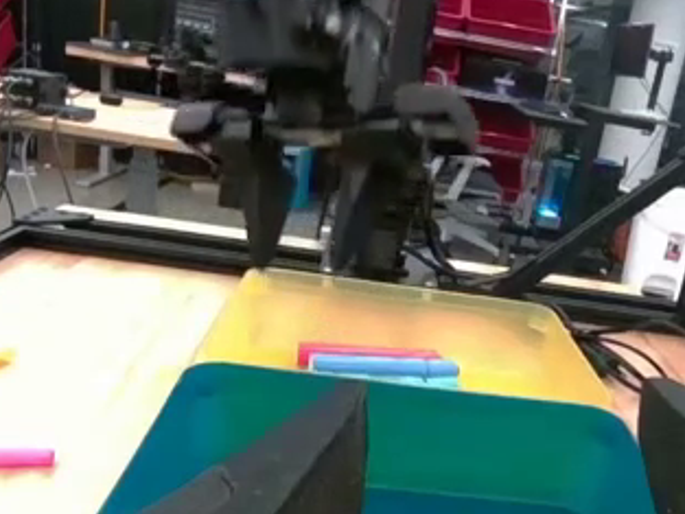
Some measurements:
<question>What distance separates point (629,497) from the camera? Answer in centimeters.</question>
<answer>36.4</answer>
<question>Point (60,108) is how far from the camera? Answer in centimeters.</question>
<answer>206.7</answer>
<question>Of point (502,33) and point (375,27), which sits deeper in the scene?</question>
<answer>point (502,33)</answer>
